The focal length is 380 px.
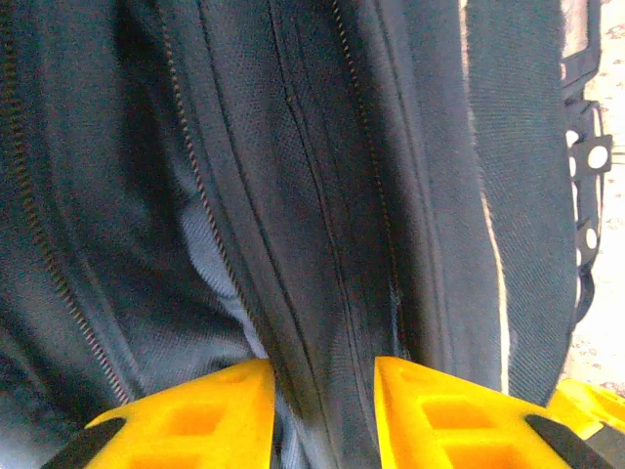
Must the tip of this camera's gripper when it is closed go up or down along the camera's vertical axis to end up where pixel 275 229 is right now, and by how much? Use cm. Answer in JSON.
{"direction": "up", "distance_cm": 3.6}

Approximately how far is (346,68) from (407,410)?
0.241ft

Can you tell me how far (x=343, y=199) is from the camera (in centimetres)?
9.8

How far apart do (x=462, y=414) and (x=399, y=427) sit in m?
0.014

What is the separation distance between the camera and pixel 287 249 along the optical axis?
0.088m

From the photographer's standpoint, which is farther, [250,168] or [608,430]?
[608,430]

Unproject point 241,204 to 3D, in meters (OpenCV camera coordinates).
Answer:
(-0.016, -0.006, 0.079)

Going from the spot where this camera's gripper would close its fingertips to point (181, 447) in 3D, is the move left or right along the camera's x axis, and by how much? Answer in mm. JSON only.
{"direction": "left", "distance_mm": 22}

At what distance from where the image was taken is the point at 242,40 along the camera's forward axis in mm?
77

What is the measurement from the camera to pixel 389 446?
7.4 cm

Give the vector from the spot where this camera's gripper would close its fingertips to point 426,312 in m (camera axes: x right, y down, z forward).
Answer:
(0.029, -0.014, 0.013)

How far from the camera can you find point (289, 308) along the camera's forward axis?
87 millimetres

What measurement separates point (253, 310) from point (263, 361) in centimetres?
1.2

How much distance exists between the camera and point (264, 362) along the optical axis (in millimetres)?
85

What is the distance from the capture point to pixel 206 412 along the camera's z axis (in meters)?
0.071

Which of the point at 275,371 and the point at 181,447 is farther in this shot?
the point at 275,371

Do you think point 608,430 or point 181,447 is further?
point 608,430

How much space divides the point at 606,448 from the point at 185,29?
0.284 meters

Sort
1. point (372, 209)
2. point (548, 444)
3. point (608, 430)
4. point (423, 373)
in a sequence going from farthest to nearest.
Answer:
point (608, 430) > point (372, 209) > point (423, 373) > point (548, 444)

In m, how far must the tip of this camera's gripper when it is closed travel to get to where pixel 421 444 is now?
0.040

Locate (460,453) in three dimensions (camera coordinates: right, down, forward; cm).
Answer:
(2.2, 3.3, 5.7)

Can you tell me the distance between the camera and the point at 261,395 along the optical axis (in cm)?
7.5

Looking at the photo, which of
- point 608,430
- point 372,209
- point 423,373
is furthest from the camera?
point 608,430

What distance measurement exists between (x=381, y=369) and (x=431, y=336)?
0.032 meters

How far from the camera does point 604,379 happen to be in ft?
2.045

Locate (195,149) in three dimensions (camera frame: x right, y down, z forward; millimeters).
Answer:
(-24, -17, 75)

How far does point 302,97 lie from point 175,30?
3.0 cm
